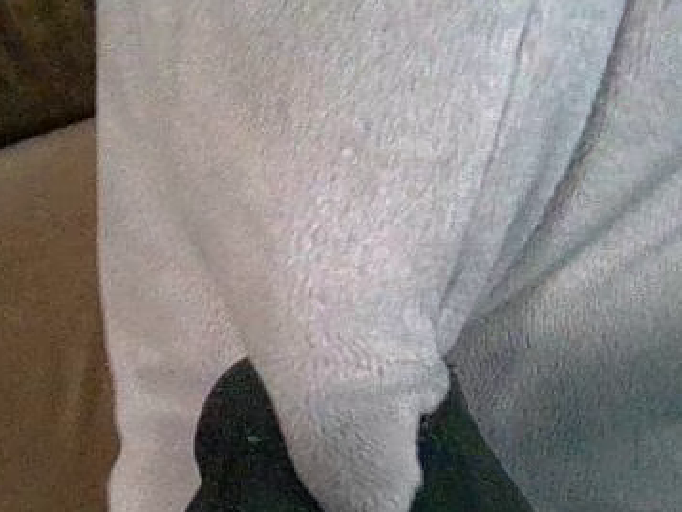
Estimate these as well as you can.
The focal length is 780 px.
<question>What distance separates the spot at (14, 503) from the camera (centimetres)? Return JSON.</question>
<answer>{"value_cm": 41}</answer>
<question>Is the spot at (333, 96) less than 3.1 cm out from the lens? Return JSON.</question>
<answer>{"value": false}</answer>
<question>How far is the spot at (251, 184) from me, looking through this camera (centimetres)? Return JSON.</question>
<answer>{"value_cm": 7}</answer>
<question>Tell me the distance between the camera and the spot at (533, 304). Answer in centimetres. Return JSON.</question>
<answer>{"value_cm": 10}</answer>
<question>Would you say the spot at (20, 425) sits under 20 cm away from the camera? Return JSON.</question>
<answer>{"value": false}</answer>
<question>In this photo, does the spot at (658, 46) lie less than 20 cm from the point the shot was taken from? Return JSON.</question>
<answer>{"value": true}</answer>
